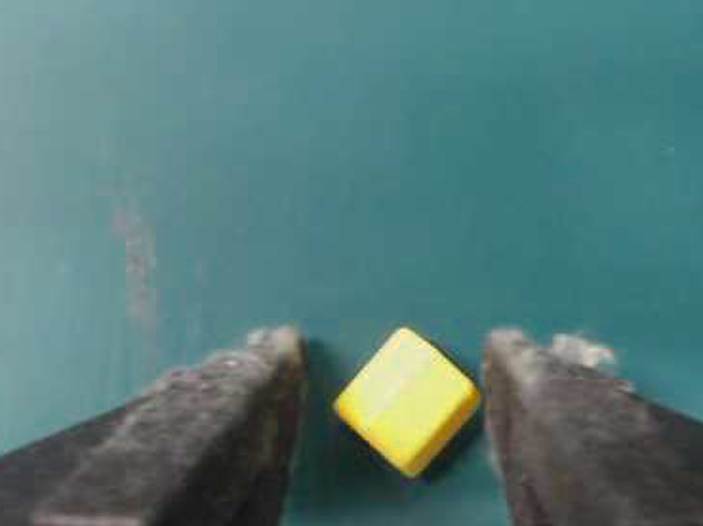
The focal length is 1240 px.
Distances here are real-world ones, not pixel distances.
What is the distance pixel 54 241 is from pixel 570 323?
65mm

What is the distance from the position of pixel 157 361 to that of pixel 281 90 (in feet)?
0.12

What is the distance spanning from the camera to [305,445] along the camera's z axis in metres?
0.15

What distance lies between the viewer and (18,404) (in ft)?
0.49

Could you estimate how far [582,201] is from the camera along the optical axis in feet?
0.52

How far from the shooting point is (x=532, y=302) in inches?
6.27

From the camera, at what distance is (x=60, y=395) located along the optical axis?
0.15 metres

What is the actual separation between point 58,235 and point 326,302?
0.03m

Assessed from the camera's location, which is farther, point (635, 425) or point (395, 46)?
point (395, 46)

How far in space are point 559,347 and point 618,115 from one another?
0.03 meters

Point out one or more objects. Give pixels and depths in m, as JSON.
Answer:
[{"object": "block", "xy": [406, 397], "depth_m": 0.142}]

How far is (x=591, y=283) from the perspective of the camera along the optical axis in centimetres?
16.0

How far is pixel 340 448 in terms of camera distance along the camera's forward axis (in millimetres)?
155

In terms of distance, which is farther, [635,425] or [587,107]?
[587,107]

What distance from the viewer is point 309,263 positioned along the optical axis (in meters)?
0.15

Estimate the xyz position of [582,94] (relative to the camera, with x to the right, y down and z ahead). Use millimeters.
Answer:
(30, -22, 159)

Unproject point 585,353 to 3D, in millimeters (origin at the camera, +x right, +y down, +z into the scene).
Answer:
(31, 12, 160)
